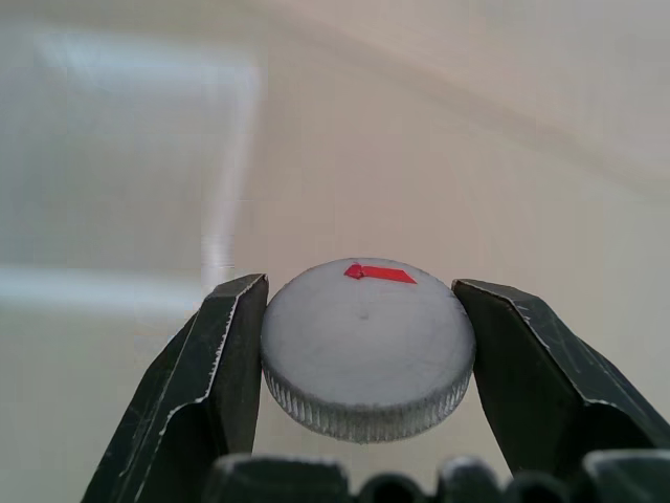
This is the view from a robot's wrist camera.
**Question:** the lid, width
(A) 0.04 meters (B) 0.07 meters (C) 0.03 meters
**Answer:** (A)

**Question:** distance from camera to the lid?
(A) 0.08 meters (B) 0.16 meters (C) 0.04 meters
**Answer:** (A)

